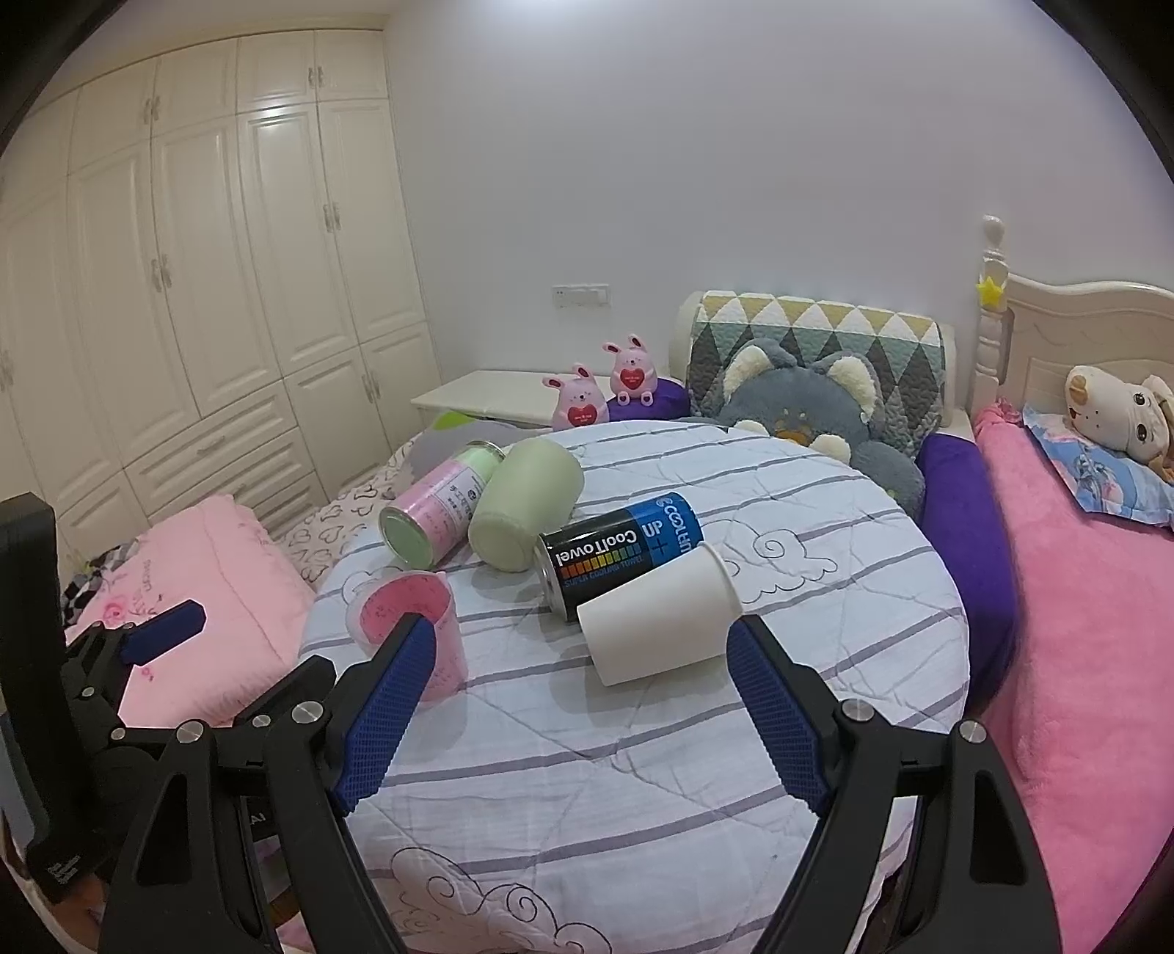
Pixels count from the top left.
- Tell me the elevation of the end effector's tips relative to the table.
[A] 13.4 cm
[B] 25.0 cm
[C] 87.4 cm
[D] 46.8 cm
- [A]
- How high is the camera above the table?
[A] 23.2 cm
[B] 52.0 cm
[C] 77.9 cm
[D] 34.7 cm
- [A]
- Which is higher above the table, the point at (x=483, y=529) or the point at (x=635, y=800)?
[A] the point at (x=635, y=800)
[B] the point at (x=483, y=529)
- [B]
